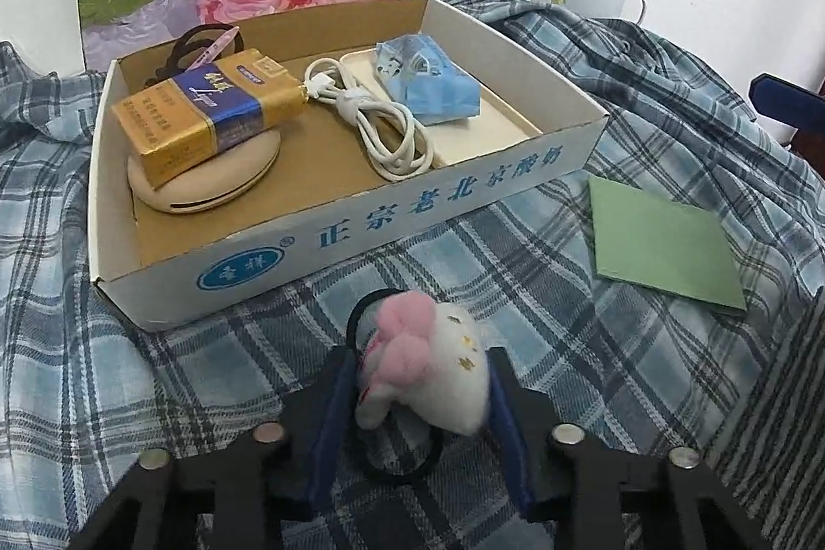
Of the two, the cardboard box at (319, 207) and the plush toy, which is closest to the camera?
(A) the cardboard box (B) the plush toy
B

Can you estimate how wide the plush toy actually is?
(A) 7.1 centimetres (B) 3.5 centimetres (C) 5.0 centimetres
B

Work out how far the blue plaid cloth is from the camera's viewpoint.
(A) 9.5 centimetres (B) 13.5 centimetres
A

